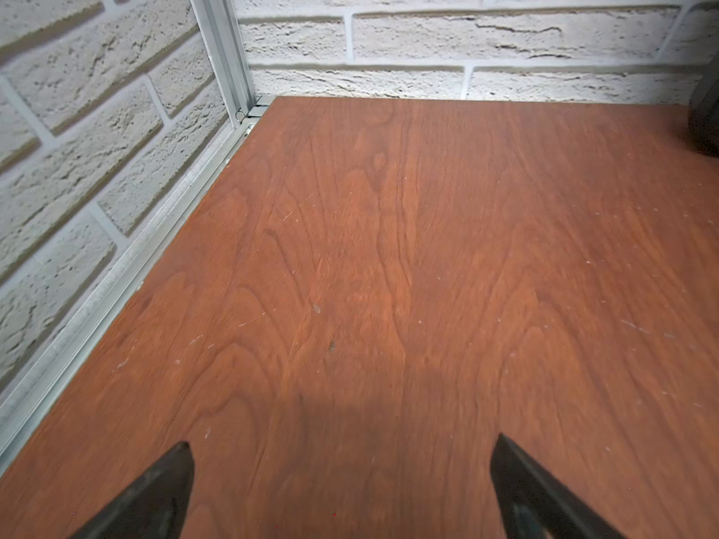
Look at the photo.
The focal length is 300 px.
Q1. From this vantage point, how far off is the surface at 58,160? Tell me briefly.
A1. About 8.6 in from the camera.

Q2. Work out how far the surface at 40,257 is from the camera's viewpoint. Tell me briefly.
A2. It's roughly 8.3 in from the lens.

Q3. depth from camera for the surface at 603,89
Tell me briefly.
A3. It's roughly 14.4 in from the lens.

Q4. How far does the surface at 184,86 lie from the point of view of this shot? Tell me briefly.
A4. The depth is 13.2 in.

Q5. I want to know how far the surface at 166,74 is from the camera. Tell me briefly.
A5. The camera is 12.2 in from the surface at 166,74.

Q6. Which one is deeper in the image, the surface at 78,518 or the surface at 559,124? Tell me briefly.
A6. The farther one is the surface at 559,124.

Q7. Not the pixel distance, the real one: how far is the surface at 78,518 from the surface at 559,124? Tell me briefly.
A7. It comes to 17.4 in.

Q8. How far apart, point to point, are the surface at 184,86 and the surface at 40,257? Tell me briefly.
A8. roughly 8.8 in

